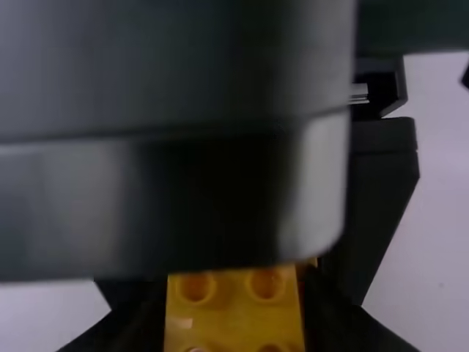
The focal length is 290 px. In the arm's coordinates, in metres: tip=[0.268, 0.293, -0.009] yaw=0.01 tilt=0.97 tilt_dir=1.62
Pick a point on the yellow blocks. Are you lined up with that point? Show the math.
Yellow blocks: at (234, 311)
Where the gripper would land, going straight down: (237, 284)
Error right in the image ≈ 0.000 m
Error up in the image ≈ -0.010 m
Image right, in the arm's axes = (cos(yaw), sin(yaw)) = (cos(0.01), sin(0.01)) = (1.000, 0.010)
Image up, in the arm's axes = (-sin(yaw), cos(yaw)) = (-0.010, 1.000)
Move = error right * image right + error up * image up = 0.000 * (1.000, 0.010) + (-0.010) * (-0.010, 1.000) = (0.000, -0.010) m
Goal = tip + move = (0.268, 0.293) + (0.000, -0.010) = (0.268, 0.283) m
Length of the move = sqrt(0.000^2 + (-0.010)^2) = 0.010 m
Lined up (within 0.02 m)? 0.010 < 0.02, so yes
